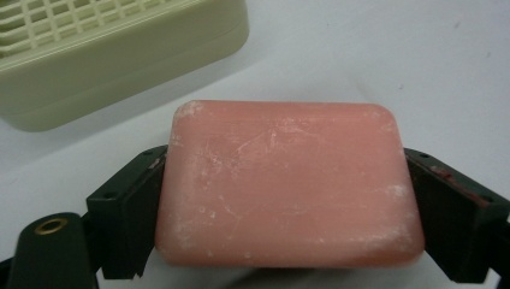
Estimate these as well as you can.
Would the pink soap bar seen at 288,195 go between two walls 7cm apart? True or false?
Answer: True.
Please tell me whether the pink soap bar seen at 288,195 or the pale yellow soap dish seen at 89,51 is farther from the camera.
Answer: The pale yellow soap dish.
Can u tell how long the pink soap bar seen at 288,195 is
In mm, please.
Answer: Around 71mm.
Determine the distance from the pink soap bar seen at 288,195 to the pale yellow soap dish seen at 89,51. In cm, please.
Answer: Around 8.9cm.
